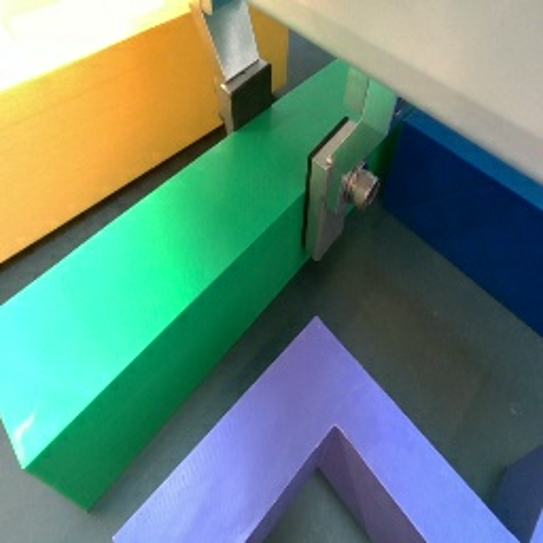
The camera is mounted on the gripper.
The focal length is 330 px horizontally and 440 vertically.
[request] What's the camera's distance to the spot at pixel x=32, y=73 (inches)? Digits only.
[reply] 4.8
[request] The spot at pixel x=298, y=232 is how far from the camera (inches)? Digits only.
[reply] 5.6
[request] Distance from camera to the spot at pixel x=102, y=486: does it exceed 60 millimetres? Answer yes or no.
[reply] yes
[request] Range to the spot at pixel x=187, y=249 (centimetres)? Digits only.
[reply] 11.5
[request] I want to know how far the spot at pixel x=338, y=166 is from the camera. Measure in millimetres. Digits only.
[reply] 121
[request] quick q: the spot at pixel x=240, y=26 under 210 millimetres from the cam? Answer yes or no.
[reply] yes
